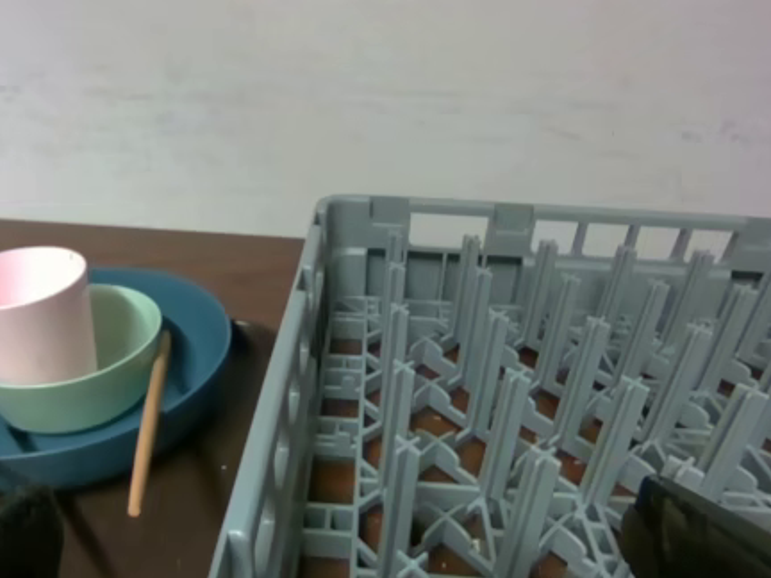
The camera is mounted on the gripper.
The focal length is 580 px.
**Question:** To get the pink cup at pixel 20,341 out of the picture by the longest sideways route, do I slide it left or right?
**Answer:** Right

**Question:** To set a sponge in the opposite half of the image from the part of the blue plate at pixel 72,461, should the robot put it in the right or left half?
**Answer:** Right

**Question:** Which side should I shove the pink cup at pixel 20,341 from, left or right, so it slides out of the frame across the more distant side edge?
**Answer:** Left

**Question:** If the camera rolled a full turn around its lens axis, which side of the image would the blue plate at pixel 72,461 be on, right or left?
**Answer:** Left

